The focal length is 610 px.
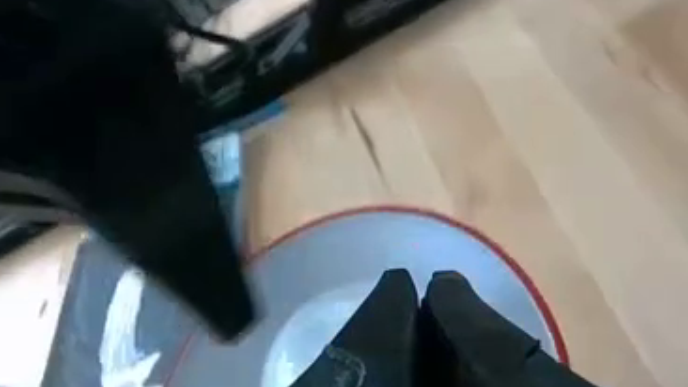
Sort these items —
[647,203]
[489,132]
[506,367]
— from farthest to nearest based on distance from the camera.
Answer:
[489,132] > [647,203] > [506,367]

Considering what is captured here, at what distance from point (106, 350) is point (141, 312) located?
3.3 cm

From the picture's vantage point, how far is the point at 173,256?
0.468 ft

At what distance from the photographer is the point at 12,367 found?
1.467 feet

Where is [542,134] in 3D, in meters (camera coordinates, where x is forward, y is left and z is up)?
(0.342, -0.113, 0.034)

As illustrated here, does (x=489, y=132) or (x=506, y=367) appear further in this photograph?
(x=489, y=132)

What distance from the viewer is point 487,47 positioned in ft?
1.323

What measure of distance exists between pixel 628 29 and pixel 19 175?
34.0 centimetres

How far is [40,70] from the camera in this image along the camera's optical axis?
0.127 m

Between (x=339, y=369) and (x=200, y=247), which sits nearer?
(x=339, y=369)

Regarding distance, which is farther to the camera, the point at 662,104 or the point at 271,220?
the point at 271,220

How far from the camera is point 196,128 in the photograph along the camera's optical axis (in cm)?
14.6

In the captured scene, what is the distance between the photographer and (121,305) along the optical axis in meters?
0.417

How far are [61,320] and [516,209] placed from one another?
1.071ft

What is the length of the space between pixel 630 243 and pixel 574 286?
33mm

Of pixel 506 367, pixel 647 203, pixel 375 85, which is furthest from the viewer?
pixel 375 85

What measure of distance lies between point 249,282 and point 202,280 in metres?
0.012

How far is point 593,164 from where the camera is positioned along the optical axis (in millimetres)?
315

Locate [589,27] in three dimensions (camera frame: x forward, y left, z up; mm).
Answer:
(370, -152, 103)

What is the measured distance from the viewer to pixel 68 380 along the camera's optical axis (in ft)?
1.307

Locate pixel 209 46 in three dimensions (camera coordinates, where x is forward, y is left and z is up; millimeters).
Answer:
(530, 116, 127)

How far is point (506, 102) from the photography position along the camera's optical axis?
1.208ft

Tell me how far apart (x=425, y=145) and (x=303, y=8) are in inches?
7.27
